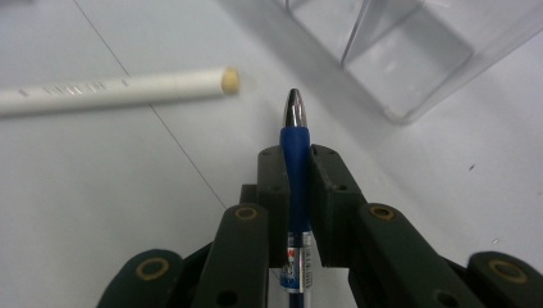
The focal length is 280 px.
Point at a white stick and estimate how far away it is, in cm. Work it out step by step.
Pixel: (204, 84)
Edge pixels: (118, 79), (120, 104)
Size in pixels = sqrt((120 - 118)**2 + (104 - 79)**2) = 25 px
Actual size ~ 1.2 cm
Depth = focal length * actual size / size in pixels = 280 * 1.2 / 25 = 13.4 cm
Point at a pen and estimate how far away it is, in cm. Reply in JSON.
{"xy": [296, 277], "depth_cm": 8.8}
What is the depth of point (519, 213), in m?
0.119
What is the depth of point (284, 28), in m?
0.144
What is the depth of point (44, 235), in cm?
12.3
